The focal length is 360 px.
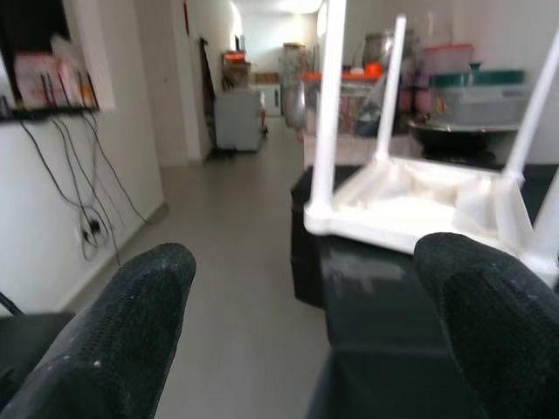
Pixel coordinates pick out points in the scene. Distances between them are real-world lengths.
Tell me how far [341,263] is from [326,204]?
0.381 feet

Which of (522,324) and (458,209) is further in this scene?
(458,209)

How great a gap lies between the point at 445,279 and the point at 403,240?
50.7 cm

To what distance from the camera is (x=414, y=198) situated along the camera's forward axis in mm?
755

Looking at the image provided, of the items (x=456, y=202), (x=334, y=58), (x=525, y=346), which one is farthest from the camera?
(x=456, y=202)

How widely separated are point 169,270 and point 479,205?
2.498 ft

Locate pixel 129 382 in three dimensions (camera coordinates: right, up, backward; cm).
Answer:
(-2.7, -3.0, -6.3)

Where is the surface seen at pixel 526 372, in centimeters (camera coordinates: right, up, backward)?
(4.2, -2.8, -6.2)

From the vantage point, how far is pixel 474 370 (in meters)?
0.075

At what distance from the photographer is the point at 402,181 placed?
2.703 feet

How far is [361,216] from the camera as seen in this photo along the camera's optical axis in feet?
2.064

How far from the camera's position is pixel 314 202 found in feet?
2.077

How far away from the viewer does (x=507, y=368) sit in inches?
2.57

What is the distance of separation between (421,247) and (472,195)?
2.432 ft

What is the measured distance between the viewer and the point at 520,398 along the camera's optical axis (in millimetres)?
65

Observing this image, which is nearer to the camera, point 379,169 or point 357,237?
point 357,237

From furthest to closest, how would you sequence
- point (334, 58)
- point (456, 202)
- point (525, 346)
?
point (456, 202) > point (334, 58) > point (525, 346)

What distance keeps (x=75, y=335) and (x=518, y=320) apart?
79mm

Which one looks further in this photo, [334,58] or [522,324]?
[334,58]

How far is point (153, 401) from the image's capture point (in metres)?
0.070

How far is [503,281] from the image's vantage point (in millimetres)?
70

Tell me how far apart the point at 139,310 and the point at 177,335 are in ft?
0.070

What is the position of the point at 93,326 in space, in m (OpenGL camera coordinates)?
(-0.034, -0.021, -0.064)
